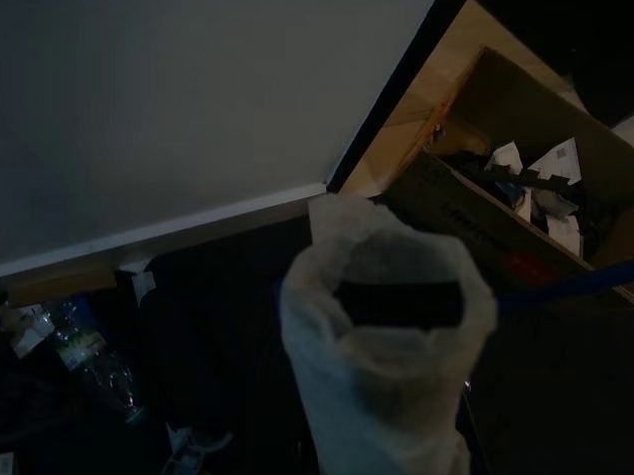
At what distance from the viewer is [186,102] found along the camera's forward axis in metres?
0.340

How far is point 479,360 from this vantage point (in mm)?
675

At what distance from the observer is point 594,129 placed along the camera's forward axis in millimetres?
707

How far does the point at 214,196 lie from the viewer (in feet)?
1.754

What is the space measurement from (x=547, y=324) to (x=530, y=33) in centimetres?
67.4

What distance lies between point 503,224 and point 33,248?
2.083 feet

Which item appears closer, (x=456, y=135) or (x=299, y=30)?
(x=299, y=30)

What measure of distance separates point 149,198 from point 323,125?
216 mm

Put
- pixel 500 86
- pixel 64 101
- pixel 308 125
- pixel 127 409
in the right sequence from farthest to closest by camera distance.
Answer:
pixel 500 86 → pixel 127 409 → pixel 308 125 → pixel 64 101

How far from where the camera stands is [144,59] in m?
0.283

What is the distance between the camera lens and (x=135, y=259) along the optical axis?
23.31 inches

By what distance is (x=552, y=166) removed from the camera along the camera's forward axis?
74.8 centimetres

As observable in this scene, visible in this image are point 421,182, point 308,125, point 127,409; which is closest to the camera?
point 308,125

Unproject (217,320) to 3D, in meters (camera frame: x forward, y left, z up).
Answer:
(0.598, 0.143, -0.120)

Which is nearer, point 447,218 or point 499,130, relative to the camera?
point 447,218

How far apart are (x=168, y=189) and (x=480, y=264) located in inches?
21.59

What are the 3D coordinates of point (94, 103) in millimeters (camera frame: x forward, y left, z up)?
(303, 164, 99)

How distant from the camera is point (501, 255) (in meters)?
0.695

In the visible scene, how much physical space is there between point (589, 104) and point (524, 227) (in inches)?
21.72

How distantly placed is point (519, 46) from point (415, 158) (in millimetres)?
582

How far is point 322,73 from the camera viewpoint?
372 millimetres

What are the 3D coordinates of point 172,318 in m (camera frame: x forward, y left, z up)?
(0.569, 0.199, -0.112)

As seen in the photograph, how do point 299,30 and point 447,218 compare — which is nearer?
point 299,30
